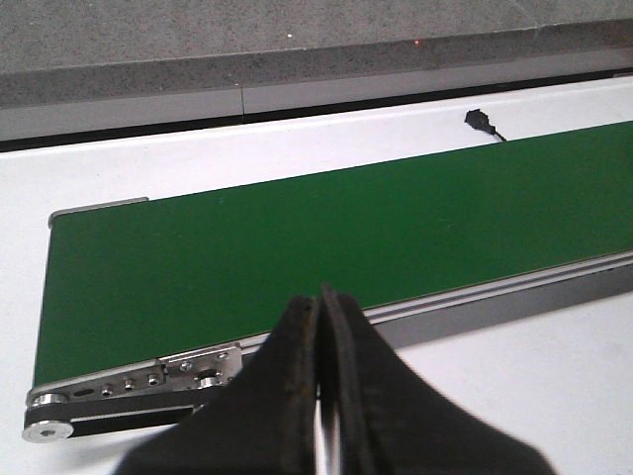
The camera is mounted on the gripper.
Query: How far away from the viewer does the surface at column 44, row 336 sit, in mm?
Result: 323 millimeters
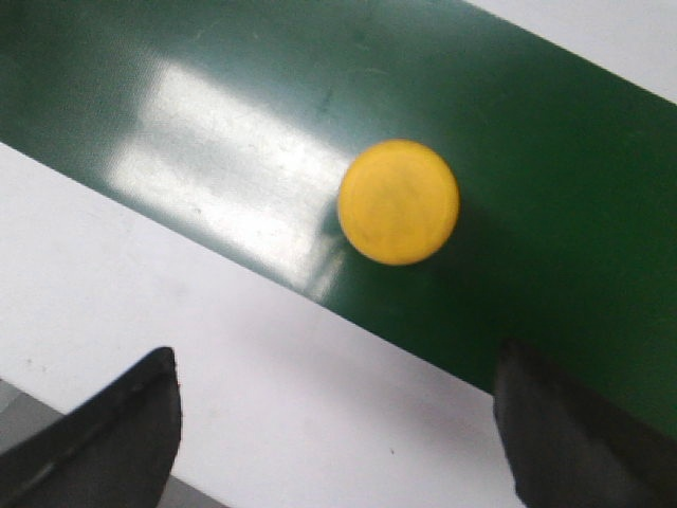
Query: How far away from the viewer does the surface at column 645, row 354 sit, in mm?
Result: 232 millimeters
